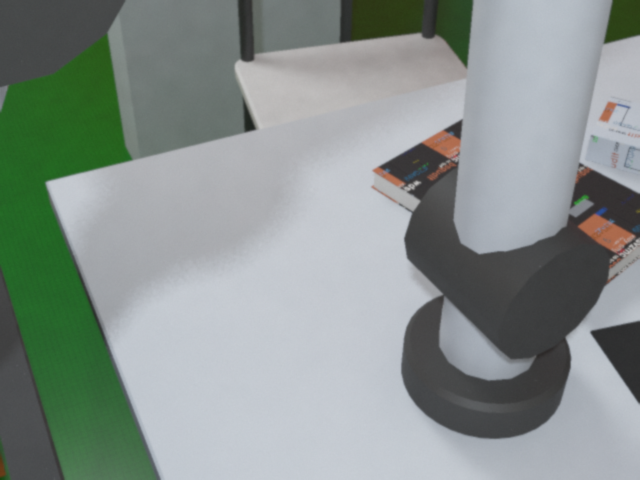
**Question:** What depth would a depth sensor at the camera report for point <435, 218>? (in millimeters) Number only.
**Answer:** 551

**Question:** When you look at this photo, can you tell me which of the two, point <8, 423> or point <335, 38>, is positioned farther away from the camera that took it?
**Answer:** point <335, 38>

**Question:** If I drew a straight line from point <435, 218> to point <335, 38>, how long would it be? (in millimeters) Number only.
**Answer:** 1736

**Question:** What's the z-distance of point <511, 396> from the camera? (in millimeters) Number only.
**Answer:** 577

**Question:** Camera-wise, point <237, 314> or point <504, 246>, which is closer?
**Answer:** point <504, 246>

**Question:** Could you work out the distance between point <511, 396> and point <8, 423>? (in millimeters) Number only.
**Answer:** 311

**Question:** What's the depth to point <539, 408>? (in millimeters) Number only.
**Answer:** 580

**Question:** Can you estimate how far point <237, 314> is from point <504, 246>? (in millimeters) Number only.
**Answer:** 243

